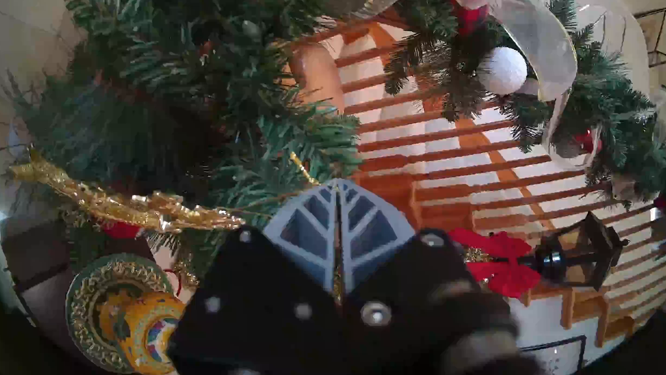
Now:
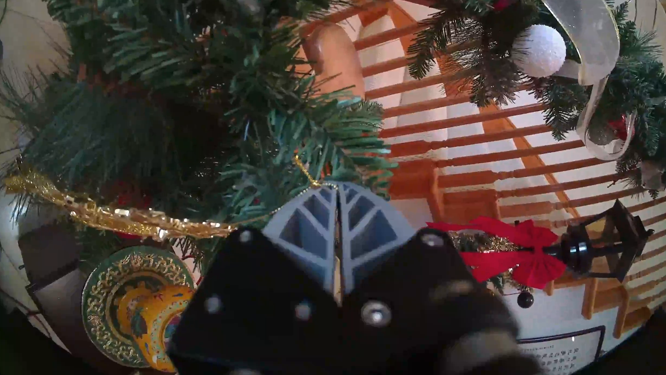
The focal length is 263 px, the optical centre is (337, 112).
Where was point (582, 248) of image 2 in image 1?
[555, 258]
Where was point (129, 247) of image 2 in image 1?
[110, 254]
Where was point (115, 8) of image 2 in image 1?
[135, 23]
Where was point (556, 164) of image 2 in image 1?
[530, 177]
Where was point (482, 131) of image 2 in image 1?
[458, 146]
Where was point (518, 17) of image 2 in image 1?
[484, 40]
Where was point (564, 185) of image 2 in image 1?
[538, 198]
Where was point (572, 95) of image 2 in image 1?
[536, 111]
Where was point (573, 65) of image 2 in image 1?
[534, 83]
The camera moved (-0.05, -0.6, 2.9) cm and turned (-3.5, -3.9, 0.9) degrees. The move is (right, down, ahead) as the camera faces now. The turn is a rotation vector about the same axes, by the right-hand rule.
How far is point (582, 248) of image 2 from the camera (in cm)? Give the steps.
Match in image 1: (555, 258)
Lens distortion: too large to triangulate
Depth by eye ~ 58.7 cm
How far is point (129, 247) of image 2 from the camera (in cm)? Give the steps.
Match in image 1: (110, 254)
Lens distortion: too large to triangulate
Depth by eye ~ 43.2 cm
